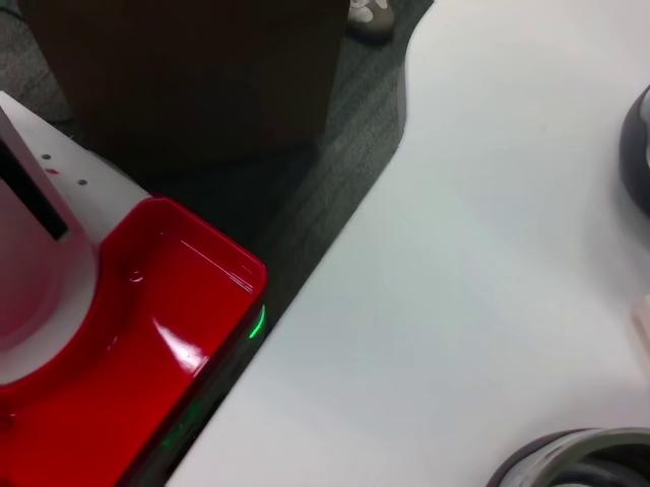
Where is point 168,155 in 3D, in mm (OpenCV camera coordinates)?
(-252, -140, 951)

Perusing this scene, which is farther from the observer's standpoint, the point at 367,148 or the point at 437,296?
the point at 367,148

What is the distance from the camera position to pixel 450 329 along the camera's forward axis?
0.741 feet

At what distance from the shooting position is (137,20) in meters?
0.687

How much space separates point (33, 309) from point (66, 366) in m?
0.076

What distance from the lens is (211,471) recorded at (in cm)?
20.2

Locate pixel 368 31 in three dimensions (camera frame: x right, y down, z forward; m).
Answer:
(0.067, -0.392, 1.128)

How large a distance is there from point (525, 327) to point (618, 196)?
0.071m

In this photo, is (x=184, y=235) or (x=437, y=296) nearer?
(x=437, y=296)

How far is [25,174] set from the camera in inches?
18.76

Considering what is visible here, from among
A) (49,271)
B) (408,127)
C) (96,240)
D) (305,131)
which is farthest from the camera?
(305,131)

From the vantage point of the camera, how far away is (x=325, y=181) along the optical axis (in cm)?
106.8

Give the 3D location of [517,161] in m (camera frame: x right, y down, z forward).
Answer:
(0.076, -0.035, 0.254)

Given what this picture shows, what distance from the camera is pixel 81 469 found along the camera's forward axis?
0.612 metres

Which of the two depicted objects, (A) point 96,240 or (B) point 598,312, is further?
(A) point 96,240

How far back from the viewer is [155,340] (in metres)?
0.670

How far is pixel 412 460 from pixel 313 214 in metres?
0.846

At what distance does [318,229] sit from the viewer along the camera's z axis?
103.5cm

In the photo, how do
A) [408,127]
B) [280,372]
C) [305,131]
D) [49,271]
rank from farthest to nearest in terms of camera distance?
[305,131] → [49,271] → [408,127] → [280,372]

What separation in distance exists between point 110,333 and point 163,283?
7.6cm

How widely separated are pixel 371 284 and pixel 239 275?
1.578 feet

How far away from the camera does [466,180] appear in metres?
0.249

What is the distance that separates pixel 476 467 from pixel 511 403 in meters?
0.026
